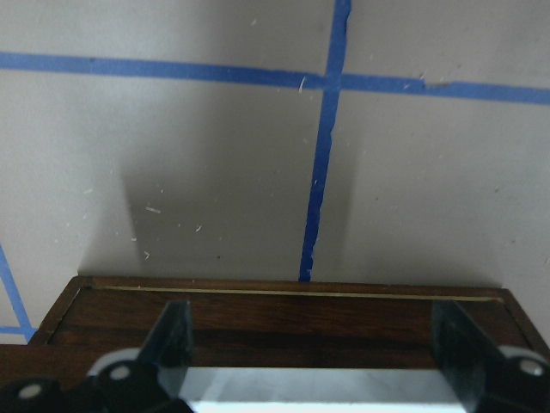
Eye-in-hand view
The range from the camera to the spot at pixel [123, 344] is 26.7 centimeters.
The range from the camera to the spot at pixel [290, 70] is 23.7 centimeters.
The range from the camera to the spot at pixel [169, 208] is 28.8 centimeters.
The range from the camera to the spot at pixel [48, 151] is 26.5 centimeters.
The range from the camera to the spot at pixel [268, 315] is 29.5 centimeters.
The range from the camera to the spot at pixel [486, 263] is 31.4 centimeters.
